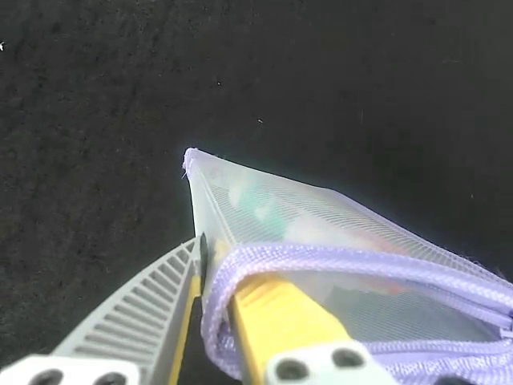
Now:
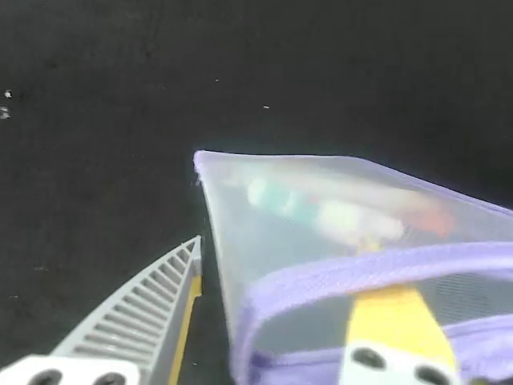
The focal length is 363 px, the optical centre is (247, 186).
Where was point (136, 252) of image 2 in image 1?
[103, 233]
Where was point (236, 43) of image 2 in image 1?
[246, 50]
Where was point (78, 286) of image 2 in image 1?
[37, 255]
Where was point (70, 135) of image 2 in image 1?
[59, 102]
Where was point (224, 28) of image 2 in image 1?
[237, 32]
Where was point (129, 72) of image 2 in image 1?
[133, 53]
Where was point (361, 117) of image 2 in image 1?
[346, 149]
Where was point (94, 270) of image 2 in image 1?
[56, 243]
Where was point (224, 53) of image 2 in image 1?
[231, 57]
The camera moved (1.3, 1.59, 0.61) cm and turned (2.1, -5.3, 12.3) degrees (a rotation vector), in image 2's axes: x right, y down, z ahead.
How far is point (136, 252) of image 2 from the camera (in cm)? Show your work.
Same point in image 1: (103, 233)
Lens distortion: small
Corrected for the turn = (103, 233) rotated by (-2.1, 5.3, -12.3) degrees = (154, 270)
Disparity in x = 154 − 136 = 18 px
Pixels from centre = 154 − 247 = -93 px
Depth = (focal length × move right − pixels from centre × move ahead) ÷ disparity = (363 × 1.3 − (-93) × 0.61) ÷ 18 = (471.9 − (-56.73)) ÷ 18 = 528.63 ÷ 18 = 29.4 cm
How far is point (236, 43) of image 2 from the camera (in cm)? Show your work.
Same point in image 1: (246, 50)
Lens distortion: small
Corrected for the turn = (246, 50) rotated by (-2.1, 5.3, -12.3) degrees = (252, 65)
Disparity in y = 65 − 43 = 22 px
Pixels from centre = 65 − 186 = -121 px
Depth = (focal length × move down − pixels from centre × move ahead) ÷ disparity = (363 × 1.59 − (-121) × 0.61) ÷ 22 = (577.17 − (-73.81)) ÷ 22 = 650.98 ÷ 22 = 29.6 cm
